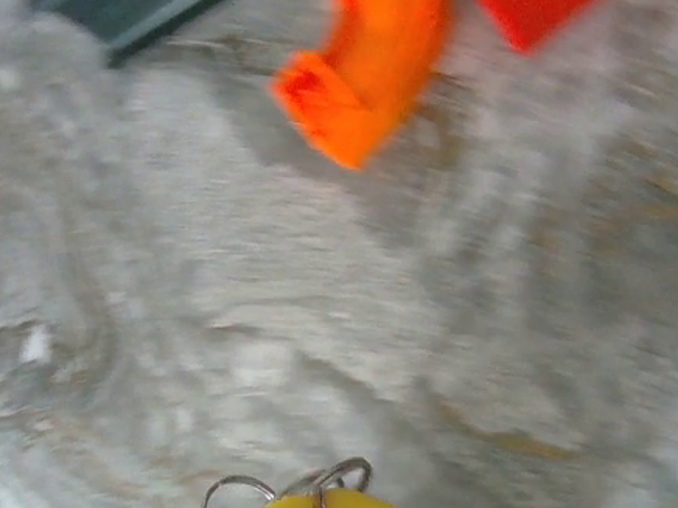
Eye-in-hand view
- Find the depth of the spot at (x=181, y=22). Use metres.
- Roughly 0.254 metres.
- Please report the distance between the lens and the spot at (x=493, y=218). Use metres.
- Roughly 0.154 metres.
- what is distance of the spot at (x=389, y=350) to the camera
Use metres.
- Roughly 0.160 metres.
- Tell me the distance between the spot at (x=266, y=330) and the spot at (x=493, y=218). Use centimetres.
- Roughly 7.6 centimetres.
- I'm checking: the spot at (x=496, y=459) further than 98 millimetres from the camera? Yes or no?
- Yes.
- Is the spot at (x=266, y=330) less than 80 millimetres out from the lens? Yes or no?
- No.
